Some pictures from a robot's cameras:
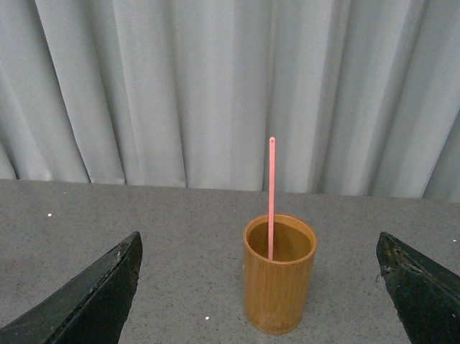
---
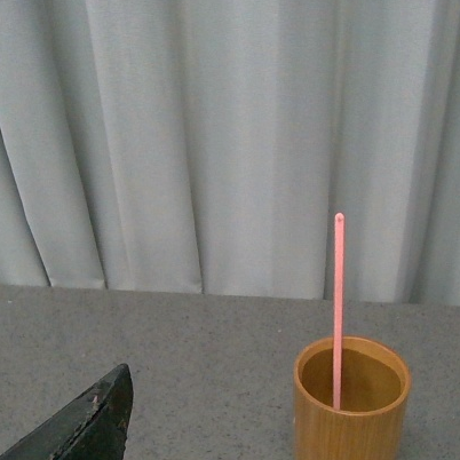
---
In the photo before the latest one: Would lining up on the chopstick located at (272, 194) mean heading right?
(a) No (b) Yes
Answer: b
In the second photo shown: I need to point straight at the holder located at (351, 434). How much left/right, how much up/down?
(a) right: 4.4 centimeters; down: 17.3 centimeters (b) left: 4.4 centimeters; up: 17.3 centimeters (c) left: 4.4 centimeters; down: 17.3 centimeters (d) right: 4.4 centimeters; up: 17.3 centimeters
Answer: a
